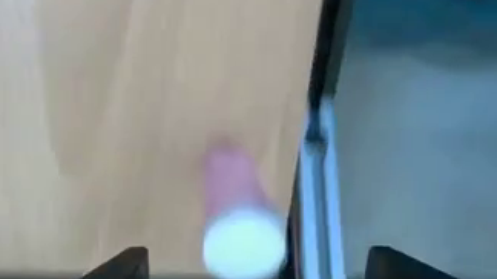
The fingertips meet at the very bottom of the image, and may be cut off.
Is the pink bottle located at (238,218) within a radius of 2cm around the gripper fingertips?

no

